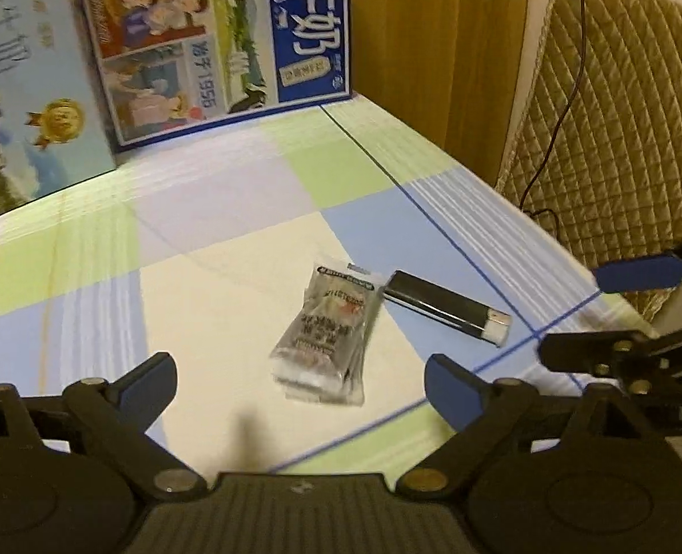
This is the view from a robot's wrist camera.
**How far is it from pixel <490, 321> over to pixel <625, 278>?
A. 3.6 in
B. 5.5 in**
A

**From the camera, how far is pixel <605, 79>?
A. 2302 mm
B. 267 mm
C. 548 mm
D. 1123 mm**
C

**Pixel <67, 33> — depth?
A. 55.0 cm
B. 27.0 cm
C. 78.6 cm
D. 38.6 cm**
B

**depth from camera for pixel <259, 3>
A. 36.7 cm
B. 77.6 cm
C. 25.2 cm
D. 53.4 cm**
A

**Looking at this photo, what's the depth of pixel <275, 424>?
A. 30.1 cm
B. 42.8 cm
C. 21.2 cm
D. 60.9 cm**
C

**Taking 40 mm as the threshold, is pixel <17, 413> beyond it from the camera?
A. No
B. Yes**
B

